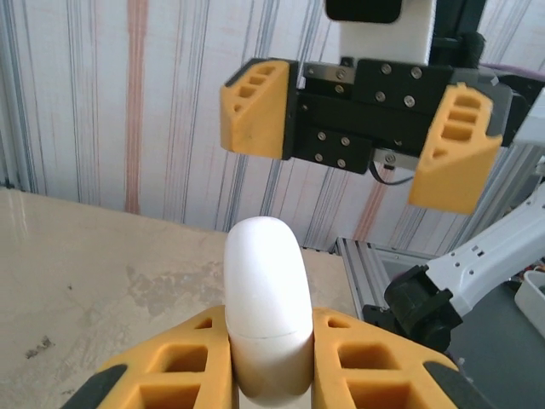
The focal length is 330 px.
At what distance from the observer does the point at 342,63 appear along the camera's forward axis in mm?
203

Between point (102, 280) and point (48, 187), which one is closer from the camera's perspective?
point (102, 280)

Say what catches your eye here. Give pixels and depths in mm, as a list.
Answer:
- white charging case [265,290]: 73 mm

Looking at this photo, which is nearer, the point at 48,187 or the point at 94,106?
the point at 94,106

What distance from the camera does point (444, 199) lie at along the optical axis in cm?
13.2

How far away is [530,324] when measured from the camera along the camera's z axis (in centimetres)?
65.4

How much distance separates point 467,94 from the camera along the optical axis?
0.149 metres

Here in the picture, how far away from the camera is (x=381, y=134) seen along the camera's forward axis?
0.199m

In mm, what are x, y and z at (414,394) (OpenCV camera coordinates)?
(24, 32, 56)

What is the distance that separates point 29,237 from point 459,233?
0.874 metres

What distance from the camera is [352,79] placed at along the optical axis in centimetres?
20.1

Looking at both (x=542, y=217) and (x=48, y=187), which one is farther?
(x=48, y=187)

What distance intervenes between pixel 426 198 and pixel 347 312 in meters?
0.489

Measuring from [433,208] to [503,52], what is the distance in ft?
2.094

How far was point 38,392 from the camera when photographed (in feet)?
1.182

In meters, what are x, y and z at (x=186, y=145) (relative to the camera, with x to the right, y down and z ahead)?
(-0.171, -0.122, 0.689)

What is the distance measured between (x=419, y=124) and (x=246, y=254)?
0.152m

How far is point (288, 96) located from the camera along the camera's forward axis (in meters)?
0.199
